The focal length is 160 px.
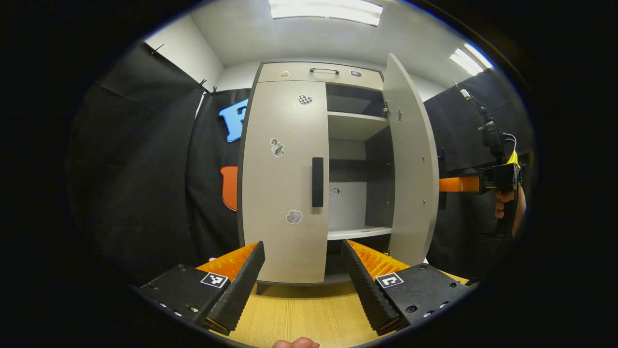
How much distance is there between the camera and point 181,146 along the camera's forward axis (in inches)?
27.25

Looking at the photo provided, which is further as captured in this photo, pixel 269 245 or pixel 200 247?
pixel 200 247

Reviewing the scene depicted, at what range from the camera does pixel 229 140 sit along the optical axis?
89.2cm

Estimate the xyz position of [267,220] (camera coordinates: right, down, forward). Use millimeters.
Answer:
(-114, 139, 407)

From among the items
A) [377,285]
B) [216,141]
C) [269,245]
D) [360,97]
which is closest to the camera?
[377,285]

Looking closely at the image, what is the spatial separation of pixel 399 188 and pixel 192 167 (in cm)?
109.7

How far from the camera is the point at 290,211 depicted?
41.3 cm

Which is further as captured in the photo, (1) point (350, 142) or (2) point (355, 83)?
(1) point (350, 142)

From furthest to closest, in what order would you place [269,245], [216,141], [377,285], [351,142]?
[216,141] > [351,142] > [269,245] > [377,285]

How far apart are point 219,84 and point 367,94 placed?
1.250 metres

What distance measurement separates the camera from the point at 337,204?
756mm

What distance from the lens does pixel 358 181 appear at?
756 mm

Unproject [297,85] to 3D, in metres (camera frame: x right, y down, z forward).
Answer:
(-0.038, -0.361, 0.453)

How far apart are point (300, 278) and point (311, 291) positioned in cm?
16.3

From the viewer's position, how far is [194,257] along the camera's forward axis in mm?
661

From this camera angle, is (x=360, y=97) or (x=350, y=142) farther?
(x=350, y=142)

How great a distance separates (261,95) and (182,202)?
0.811 m

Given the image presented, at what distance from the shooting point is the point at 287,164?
42.3 cm

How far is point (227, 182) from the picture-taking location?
2.800ft

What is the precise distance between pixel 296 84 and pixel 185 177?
0.894 meters

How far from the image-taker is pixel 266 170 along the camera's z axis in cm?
41.9

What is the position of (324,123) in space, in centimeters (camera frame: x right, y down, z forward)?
(5.0, -18.1, 44.0)

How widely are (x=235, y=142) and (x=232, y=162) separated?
14.7cm
